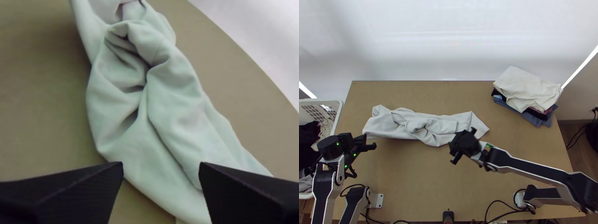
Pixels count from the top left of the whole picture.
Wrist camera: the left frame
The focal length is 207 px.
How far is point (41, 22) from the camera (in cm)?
31.6
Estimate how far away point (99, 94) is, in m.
0.217
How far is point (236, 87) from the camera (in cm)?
37.7
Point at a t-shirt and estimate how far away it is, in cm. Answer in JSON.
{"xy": [162, 133], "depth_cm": 19.9}
